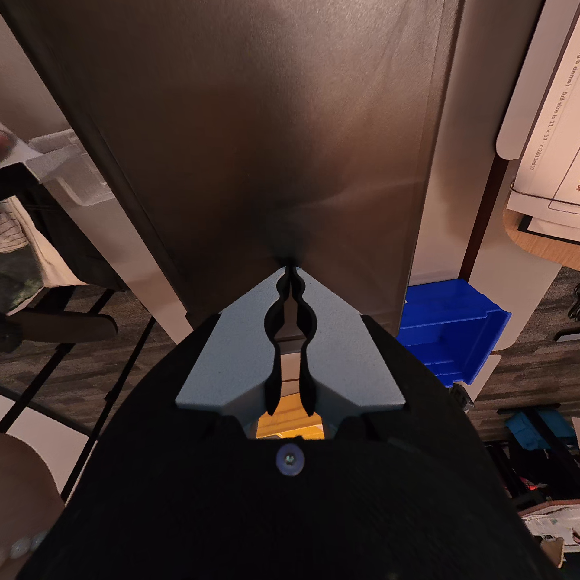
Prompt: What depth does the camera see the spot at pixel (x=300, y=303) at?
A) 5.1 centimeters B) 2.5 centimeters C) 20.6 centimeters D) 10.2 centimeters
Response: D

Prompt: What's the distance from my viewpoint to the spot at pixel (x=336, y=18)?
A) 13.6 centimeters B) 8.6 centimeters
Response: B

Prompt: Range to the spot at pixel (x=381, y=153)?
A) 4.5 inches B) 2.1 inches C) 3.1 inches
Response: A

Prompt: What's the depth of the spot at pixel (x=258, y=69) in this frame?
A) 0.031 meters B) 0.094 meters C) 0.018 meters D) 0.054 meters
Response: B

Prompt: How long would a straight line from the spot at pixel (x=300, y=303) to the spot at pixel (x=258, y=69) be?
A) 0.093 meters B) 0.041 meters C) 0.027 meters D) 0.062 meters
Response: A

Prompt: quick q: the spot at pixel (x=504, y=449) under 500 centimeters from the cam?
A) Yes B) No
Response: A

